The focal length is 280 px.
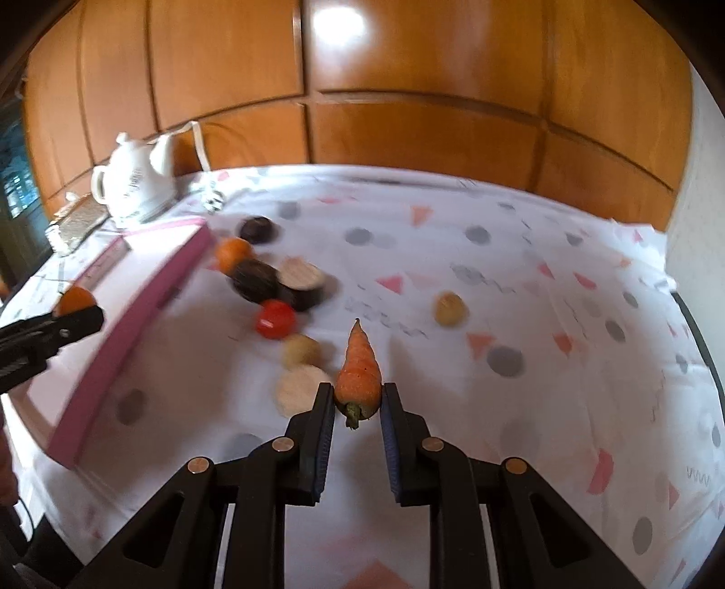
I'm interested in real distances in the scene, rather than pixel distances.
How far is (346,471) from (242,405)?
0.078 m

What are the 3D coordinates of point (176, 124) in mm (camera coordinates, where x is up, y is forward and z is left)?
(412, 398, 386)

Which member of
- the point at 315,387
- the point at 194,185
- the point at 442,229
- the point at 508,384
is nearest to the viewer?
the point at 315,387

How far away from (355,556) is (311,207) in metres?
0.341

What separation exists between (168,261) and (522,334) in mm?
330

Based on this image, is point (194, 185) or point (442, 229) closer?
point (442, 229)

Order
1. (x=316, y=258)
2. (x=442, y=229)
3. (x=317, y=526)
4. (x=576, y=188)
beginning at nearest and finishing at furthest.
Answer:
(x=317, y=526) < (x=316, y=258) < (x=442, y=229) < (x=576, y=188)

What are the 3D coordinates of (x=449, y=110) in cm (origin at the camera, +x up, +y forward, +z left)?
(31.9, 32.7, -14.4)

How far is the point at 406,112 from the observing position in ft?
1.137

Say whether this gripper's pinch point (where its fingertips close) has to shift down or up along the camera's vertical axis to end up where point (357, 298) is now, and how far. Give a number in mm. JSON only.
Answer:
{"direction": "up", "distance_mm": 51}

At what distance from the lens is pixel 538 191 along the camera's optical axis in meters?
0.370

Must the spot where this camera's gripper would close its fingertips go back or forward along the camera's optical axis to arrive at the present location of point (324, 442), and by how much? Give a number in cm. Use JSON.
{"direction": "back", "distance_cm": 4.5}

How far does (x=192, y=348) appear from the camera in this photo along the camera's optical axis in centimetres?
19.1

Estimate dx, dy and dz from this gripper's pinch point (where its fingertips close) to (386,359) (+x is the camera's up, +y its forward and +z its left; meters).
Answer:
(0.007, 0.061, -0.020)

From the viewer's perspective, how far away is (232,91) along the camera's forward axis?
1.138 feet

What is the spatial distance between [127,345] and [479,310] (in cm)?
30.7

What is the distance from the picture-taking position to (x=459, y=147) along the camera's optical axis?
1.199 feet

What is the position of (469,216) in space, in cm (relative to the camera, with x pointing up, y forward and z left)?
(11.7, 29.5, -13.3)

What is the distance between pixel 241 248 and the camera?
0.237 metres

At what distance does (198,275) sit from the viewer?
25.5 cm

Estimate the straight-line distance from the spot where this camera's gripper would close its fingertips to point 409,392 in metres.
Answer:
0.055

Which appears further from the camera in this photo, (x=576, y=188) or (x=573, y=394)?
(x=576, y=188)

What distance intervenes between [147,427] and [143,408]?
1.6 centimetres

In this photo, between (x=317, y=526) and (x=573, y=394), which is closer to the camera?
(x=317, y=526)

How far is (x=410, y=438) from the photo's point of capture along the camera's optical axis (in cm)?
8.2

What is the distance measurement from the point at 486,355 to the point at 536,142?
15.26 inches

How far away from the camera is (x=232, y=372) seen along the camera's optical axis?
178 mm
